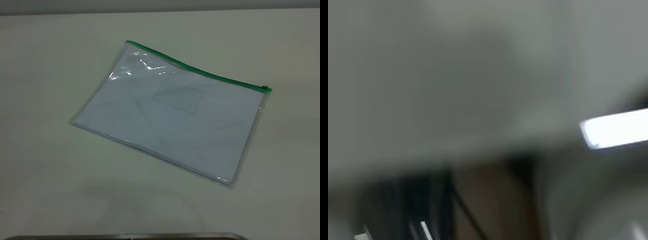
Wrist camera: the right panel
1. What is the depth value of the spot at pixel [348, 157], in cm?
39.3
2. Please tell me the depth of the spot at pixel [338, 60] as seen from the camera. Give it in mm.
379
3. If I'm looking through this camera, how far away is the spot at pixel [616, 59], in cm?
39.6
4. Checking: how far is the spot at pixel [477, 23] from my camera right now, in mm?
383
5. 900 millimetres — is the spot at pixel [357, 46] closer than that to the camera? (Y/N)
Y.
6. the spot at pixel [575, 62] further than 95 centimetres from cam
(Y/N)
N.
